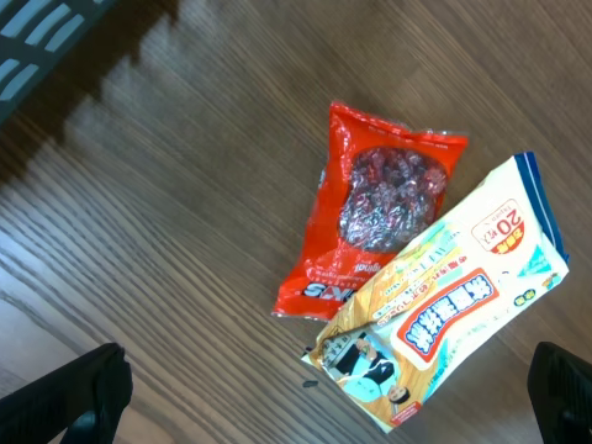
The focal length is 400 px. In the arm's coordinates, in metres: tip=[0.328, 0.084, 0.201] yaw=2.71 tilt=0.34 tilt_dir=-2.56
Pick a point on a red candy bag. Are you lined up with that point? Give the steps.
Red candy bag: pixel (391, 164)
Going straight down, the gripper lands at: (277, 220)
Error right in the image ≈ 0.077 m
Error up in the image ≈ 0.043 m
Image right, in the arm's axes = (cos(yaw), sin(yaw)) = (cos(2.71), sin(2.71)) = (-0.908, 0.418)
Image up, in the arm's axes = (-sin(yaw), cos(yaw)) = (-0.418, -0.908)
Move = error right * image right + error up * image up = 0.077 * (-0.908, 0.418) + 0.043 * (-0.418, -0.908) = (-0.088, -0.007) m
New position = tip + move = (0.328, 0.084) + (-0.088, -0.007) = (0.240, 0.077) m
Distance to move = sqrt((-0.088)^2 + (-0.007)^2) = 0.088 m
Lined up (within 0.02 m)? 0.088 >= 0.02, so no
